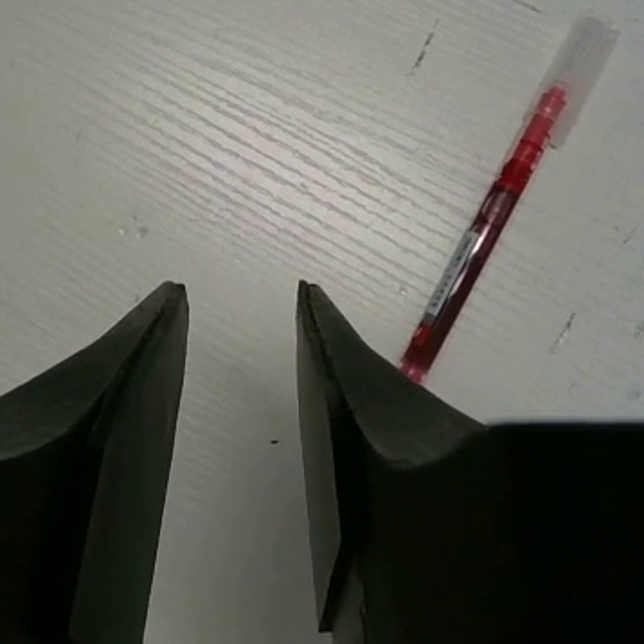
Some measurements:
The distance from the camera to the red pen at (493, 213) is 22.8 centimetres.
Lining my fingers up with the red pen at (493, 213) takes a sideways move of 7.8 centimetres to the right.
